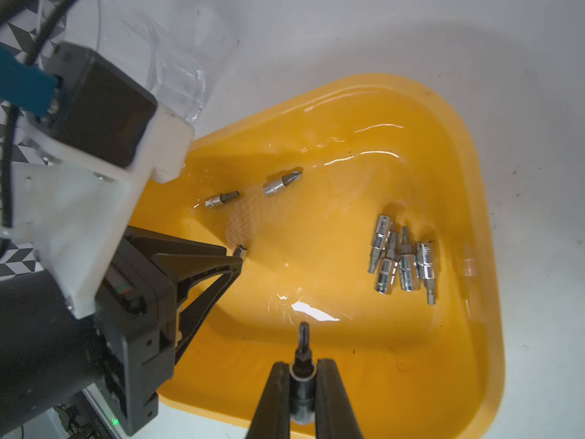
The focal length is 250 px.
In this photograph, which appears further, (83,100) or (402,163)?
(402,163)

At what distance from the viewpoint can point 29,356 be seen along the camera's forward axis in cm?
8.9

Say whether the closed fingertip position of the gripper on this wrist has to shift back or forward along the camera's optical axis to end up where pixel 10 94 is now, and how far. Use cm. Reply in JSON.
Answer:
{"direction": "back", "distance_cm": 2.1}

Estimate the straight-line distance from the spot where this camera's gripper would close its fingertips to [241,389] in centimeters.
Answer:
11.1

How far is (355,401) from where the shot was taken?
0.153 metres

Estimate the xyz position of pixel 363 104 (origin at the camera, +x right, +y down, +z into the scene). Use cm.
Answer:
(3.6, -5.4, 12.8)

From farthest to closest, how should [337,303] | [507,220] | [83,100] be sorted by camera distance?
1. [337,303]
2. [507,220]
3. [83,100]

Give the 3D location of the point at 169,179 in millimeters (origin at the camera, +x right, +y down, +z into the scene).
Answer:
(-58, -18, 113)

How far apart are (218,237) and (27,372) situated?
143 mm

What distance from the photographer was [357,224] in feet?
0.568

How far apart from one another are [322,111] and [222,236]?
135 millimetres

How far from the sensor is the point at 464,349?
5.43 inches

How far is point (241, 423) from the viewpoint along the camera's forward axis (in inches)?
5.91

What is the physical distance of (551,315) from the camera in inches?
5.63

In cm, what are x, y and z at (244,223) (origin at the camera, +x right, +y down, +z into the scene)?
(-4.2, 0.3, 20.9)

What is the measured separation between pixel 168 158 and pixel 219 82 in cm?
13.6

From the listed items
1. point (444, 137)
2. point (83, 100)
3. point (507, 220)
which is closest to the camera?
point (83, 100)

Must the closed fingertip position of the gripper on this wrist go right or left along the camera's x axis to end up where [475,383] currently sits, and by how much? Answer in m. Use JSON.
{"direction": "right", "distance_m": 0.086}

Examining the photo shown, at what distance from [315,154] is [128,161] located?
11.8cm

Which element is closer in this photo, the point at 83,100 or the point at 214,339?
the point at 83,100

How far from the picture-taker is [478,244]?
102 mm

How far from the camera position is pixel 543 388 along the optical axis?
0.146 meters

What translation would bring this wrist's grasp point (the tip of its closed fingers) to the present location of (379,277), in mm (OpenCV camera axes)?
(58, -17, 72)

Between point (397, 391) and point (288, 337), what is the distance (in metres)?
0.082

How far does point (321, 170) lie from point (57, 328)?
0.543 feet

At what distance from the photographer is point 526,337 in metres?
0.147

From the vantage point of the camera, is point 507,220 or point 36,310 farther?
point 507,220
